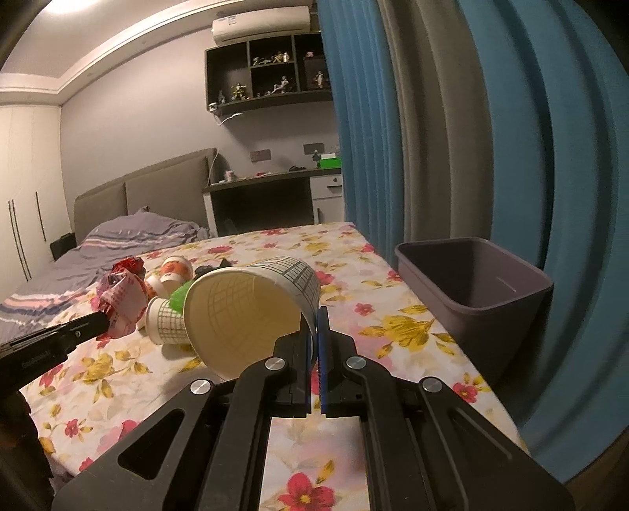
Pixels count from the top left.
(1) Estimate how far from the lens the grey bin at x=472, y=283 is. Measure in mm. No need to be exact. Digits only.
Solution: 460
(2) How far off is the surface at x=167, y=382 from whoever took this picture? Measure in mm. No need to be exact. Digits only.
Solution: 218
(3) Check whether the distance from the camera to the surface at x=343, y=85 is below 400 mm. Write 1 for yes and 0 for no.
Solution: 0
(4) Camera distance of the surface at x=420, y=170? Measure in mm. No need to be exact. Digits only.
Solution: 527
(5) Please report the distance between the lens and the surface at x=336, y=444. Measure in mm. No need to be exact. Digits only.
Solution: 153
(6) Is the surface at x=311, y=294 nearer to the camera than the surface at x=137, y=231, or the other way round?
Solution: surface at x=311, y=294
(7) Work out how far the grey bin at x=472, y=283 is from the surface at x=336, y=444. Measure in mm. No need to be exact. Digits only.
Solution: 467
